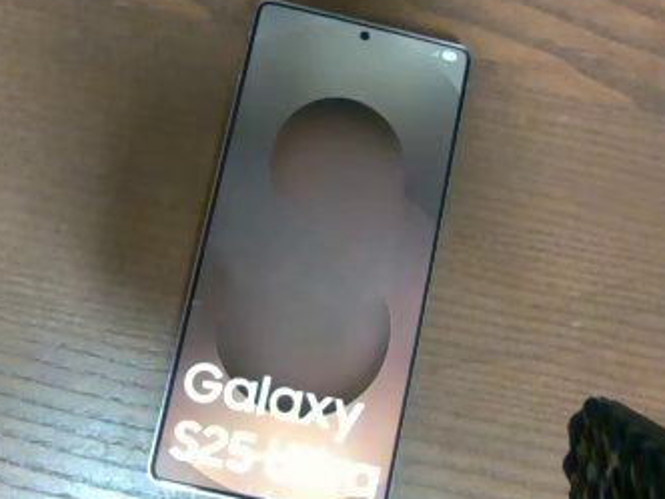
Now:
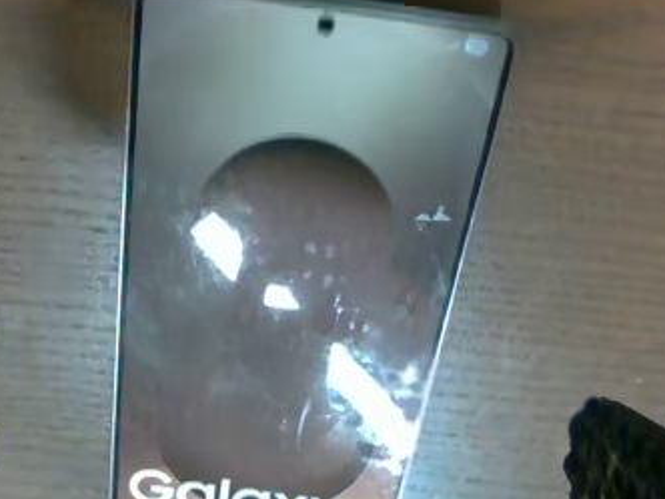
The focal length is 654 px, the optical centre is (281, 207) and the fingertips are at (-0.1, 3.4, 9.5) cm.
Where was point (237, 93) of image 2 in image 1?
[310, 69]
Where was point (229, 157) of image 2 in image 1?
[300, 107]
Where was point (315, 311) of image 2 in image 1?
[349, 225]
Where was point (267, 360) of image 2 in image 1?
[312, 264]
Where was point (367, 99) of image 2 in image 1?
[386, 80]
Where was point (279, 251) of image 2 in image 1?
[328, 176]
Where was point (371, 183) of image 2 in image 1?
[388, 132]
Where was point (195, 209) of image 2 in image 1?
[274, 141]
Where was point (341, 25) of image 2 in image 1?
[373, 36]
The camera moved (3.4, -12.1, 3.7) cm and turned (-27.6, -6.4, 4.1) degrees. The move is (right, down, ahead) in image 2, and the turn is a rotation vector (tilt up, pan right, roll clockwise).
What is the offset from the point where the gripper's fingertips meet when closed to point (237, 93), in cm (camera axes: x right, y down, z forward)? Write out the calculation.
Same point in image 1: (310, 69)
Lens distortion: small
Corrected for the turn = (310, 69) rotated by (27.6, 6.4, -4.1) degrees = (377, -343)
Disparity in y = -343 − 93 = -436 px
Pixels from centre = -343 − 207 = -550 px
Depth = (focal length × move down − pixels from centre × move ahead) / disparity = (654 × (-12.1) − (-550) × 3.7) / (-436) = (-7913.4 − (-2035)) / (-436) = -5878.4 / (-436) = 13.5 cm
Right of the camera = (x − centre x) × depth / focal length = (237 − 281) × 13.5 / 654 = -0.9 cm
Down from the camera = (y − centre y) × depth / focal length = (93 − 207) × 13.5 / 654 = -2.4 cm
Offset = (right, down, depth) − fingertips = (-0.9, -2.4, 13.5) − (-0.1, 3.4, 9.5) = (-0.8, -5.8, 4.0) cm
Between the fingers? no
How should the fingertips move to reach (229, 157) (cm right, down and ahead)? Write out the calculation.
Same point in image 1: (300, 107)
Lens distortion: small
Corrected for the turn = (300, 107) rotated by (27.6, 6.4, -4.1) degrees = (366, -281)
Disparity in y = -281 − 157 = -438 px
Pixels from centre = -281 − 207 = -488 px
Depth = (focal length × move down − pixels from centre × move ahead) / disparity = (654 × (-12.1) − (-488) × 3.7) / (-438) = (-7913.4 − (-1805.6)) / (-438) = -6107.8 / (-438) = 13.9 cm
Right of the camera = (x − centre x) × depth / focal length = (229 − 281) × 13.9 / 654 = -1.1 cm
Down from the camera = (y − centre y) × depth / focal length = (157 − 207) × 13.9 / 654 = -1.1 cm
Offset = (right, down, depth) − fingertips = (-1.1, -1.1, 13.9) − (-0.1, 3.4, 9.5) = (-1.0, -4.5, 4.4) cm
Between the fingers? no
